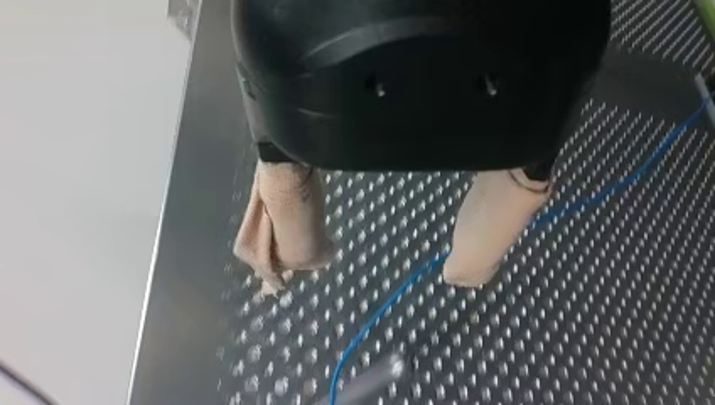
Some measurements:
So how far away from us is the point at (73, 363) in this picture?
about 0.313 metres
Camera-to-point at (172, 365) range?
about 0.332 metres
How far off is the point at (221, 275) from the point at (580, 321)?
about 0.321 metres
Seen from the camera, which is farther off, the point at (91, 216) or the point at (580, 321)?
the point at (580, 321)
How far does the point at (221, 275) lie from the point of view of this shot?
about 0.370 metres
